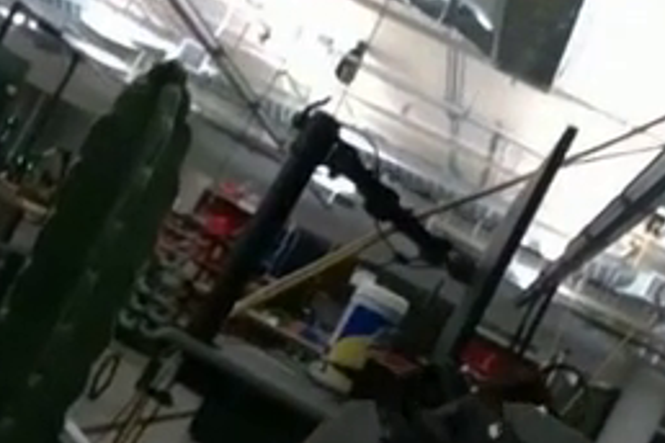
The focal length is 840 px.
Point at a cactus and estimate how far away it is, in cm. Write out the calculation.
Pixel: (96, 238)
Edges: (36, 235), (132, 284)
Size in pixels = sqrt((132 - 36)^2 + (284 - 235)^2) = 108 px
Physical size: about 5.9 cm
Depth = focal length * physical size / size in pixels = 840 * 5.9 / 108 = 45.9 cm
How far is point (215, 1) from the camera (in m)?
4.960
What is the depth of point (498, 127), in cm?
494.6
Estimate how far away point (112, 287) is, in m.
0.476
